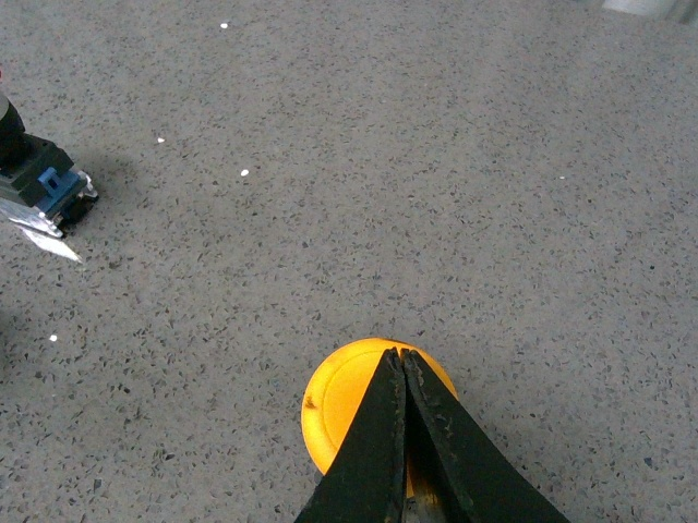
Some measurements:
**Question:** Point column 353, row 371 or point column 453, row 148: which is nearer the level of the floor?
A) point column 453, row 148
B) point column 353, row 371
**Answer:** A)

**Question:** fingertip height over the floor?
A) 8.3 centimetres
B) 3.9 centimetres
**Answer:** A)

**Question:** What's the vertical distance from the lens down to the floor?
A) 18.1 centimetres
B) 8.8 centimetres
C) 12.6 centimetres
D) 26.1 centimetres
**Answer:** A)

